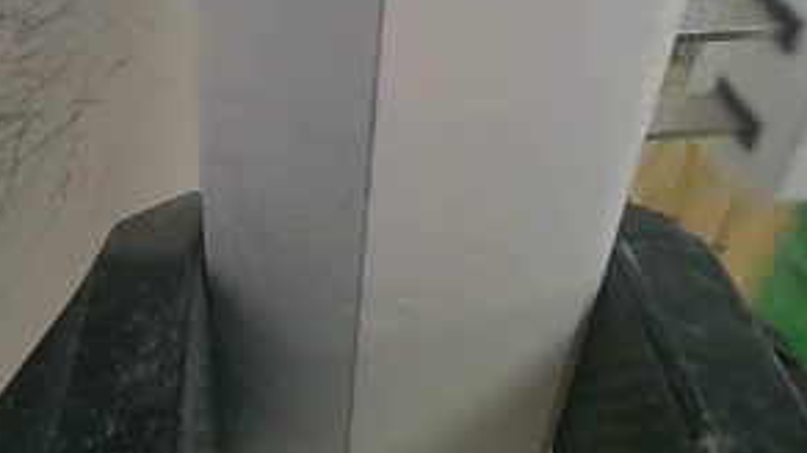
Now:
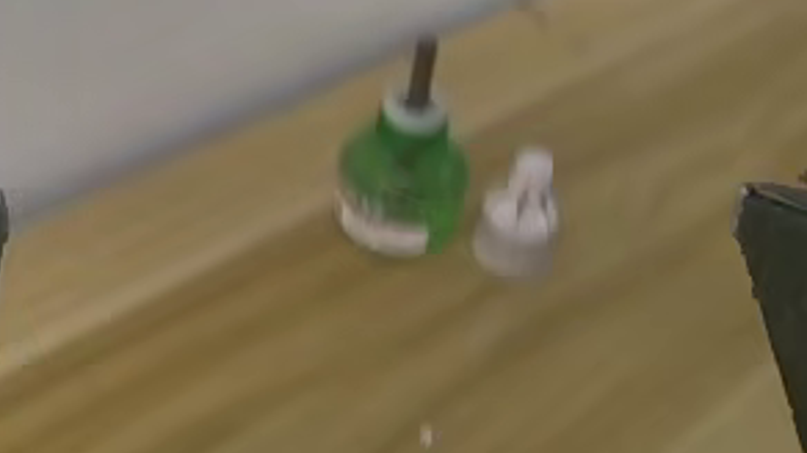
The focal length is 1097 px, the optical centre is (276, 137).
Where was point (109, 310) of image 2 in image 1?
out of view
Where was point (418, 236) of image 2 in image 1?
out of view
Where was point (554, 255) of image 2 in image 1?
out of view
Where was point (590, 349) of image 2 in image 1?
out of view
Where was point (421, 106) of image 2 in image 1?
out of view
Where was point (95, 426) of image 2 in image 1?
out of view
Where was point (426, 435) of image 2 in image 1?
out of view
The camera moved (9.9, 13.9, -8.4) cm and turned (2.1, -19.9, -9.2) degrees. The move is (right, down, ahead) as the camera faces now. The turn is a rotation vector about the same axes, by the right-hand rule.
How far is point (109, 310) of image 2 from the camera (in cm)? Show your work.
In image 1: out of view, so can't triangulate
Depth ≈ 35.3 cm
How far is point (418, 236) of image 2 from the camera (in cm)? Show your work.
In image 1: out of view, so can't triangulate
Depth ≈ 37.4 cm
